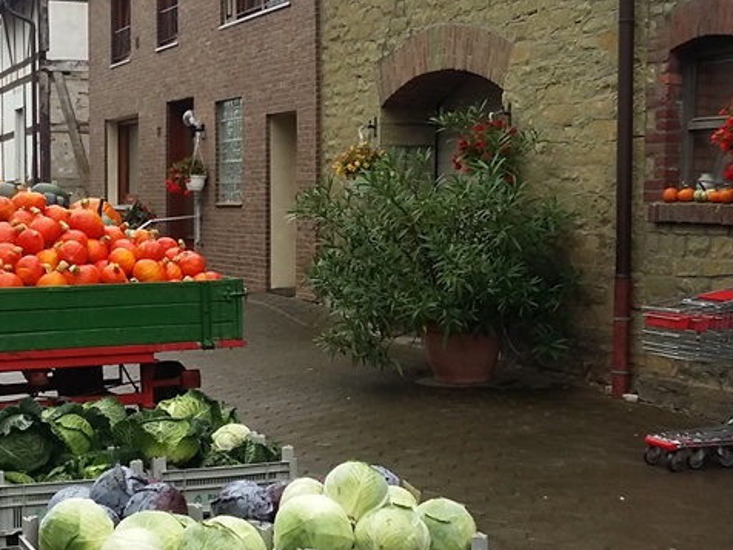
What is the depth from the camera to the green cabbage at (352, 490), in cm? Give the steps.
Edges: (335, 466), (378, 508)
True size across the line of sight ~ 17.7 cm
Size in pixels = sqrt((378 - 335)**2 + (508 - 466)**2) = 60 px
Focal length ~ 1420 px
Distance from the camera = focal length * true size / size in pixels = 1420 * 17.7 / 60 = 418.9 cm
